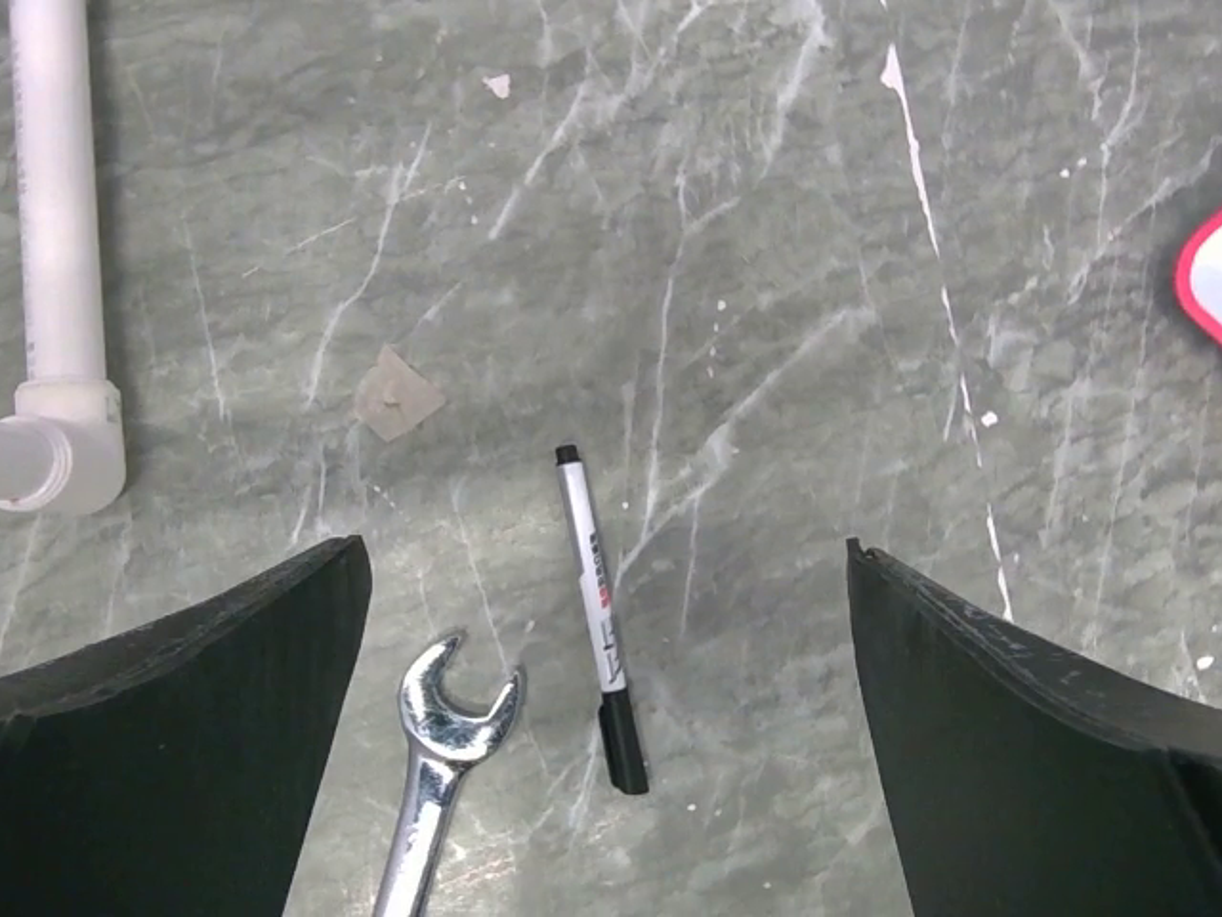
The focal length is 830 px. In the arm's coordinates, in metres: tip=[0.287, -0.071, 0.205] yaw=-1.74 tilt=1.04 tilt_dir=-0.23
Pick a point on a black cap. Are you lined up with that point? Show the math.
Black cap: pixel (623, 747)
Going straight down, the gripper lands at: (581, 574)
Gap right in the picture ≈ 0.018 m
Gap up in the picture ≈ -0.068 m
Picture right, in the arm's axes = (cos(yaw), sin(yaw)) = (cos(-1.74), sin(-1.74)) = (-0.168, -0.986)
Picture up, in the arm's axes = (-sin(yaw), cos(yaw)) = (0.986, -0.168)
Move = gap right × picture right + gap up × picture up = 0.018 × (-0.168, -0.986) + (-0.068) × (0.986, -0.168) = (-0.070, -0.006) m
Target = tip + move = (0.287, -0.071) + (-0.070, -0.006) = (0.217, -0.077) m
Distance to move = √((-0.070)² + (-0.006)²) = 0.070 m
Lined up (within 0.02 m)? 0.070 ≥ 0.02, so no
